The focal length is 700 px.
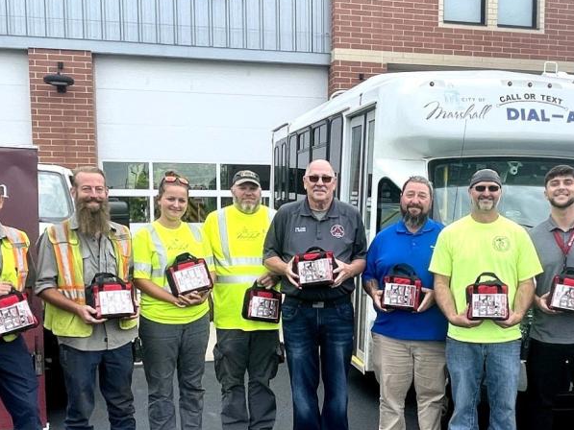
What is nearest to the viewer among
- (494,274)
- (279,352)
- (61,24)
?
(494,274)

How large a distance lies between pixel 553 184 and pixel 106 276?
8.74 ft

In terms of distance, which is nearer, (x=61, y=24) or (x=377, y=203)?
(x=377, y=203)

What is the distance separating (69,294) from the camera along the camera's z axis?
13.4ft

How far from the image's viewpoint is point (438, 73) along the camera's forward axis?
5.45m

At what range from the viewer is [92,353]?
13.7 ft

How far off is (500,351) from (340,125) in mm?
3203

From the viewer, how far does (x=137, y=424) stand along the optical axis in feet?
18.3

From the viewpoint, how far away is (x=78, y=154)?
11.9m

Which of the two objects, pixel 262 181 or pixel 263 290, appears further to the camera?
pixel 262 181

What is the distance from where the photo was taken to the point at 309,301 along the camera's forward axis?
4472mm

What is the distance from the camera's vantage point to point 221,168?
41.0 feet

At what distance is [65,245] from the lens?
4.13m

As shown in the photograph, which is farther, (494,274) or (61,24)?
(61,24)

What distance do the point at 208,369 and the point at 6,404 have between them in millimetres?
3747

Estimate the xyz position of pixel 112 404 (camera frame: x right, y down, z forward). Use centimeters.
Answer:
(-105, 116, 432)

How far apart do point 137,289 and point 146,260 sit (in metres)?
0.19

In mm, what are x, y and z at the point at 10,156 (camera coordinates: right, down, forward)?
(-1886, -390, 5080)

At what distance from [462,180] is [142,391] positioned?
3573 mm

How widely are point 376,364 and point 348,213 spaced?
110 centimetres

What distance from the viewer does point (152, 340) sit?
4.45 m

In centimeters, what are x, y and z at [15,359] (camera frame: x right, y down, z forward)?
(-149, 81, 402)

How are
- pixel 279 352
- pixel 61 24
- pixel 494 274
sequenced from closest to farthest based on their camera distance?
pixel 494 274 → pixel 279 352 → pixel 61 24
